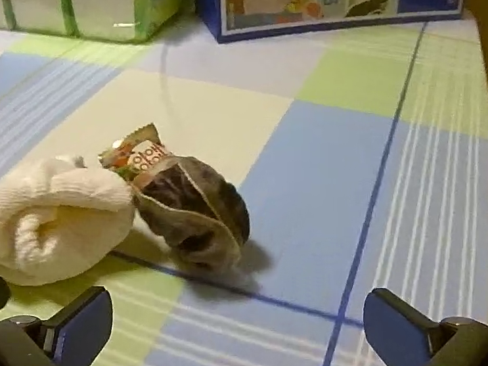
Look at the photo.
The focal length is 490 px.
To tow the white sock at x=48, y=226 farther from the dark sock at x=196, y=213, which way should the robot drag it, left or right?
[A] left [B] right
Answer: A
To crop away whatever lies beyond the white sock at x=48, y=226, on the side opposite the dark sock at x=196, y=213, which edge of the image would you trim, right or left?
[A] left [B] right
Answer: A
